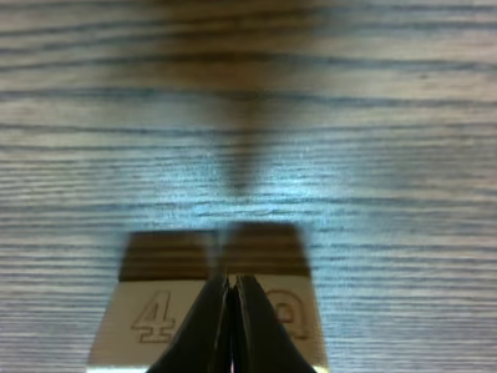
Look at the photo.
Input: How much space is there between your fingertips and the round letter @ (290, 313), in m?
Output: 0.027 m
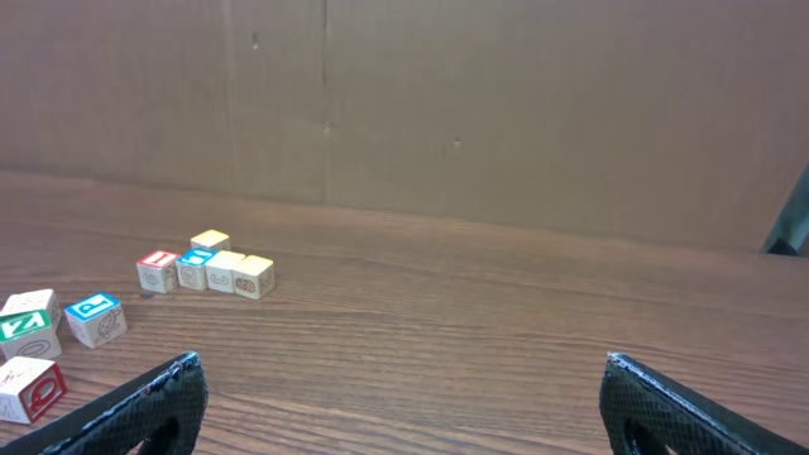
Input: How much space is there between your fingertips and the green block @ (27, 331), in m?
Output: 0.360 m
